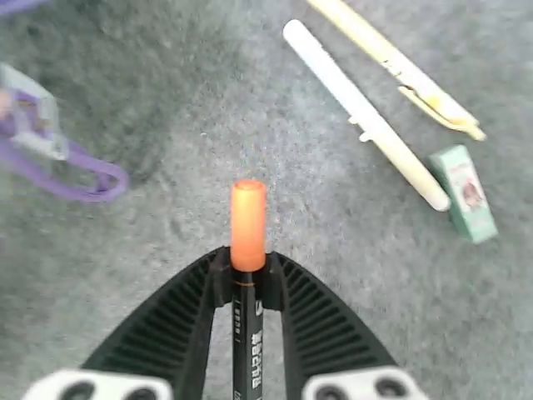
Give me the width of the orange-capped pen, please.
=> Approximately 11 mm.
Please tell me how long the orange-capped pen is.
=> Approximately 31 mm.
